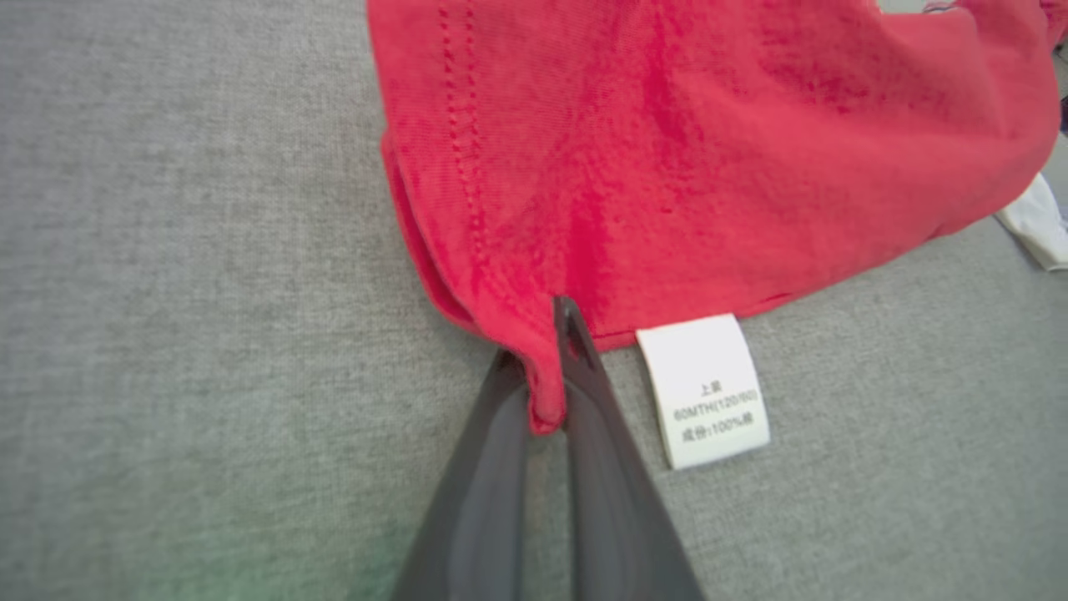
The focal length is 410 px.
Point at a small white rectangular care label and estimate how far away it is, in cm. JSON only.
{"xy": [705, 391], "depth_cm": 9.4}
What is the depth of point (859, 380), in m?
0.113
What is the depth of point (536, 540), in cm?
7.7
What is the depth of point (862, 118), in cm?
12.2
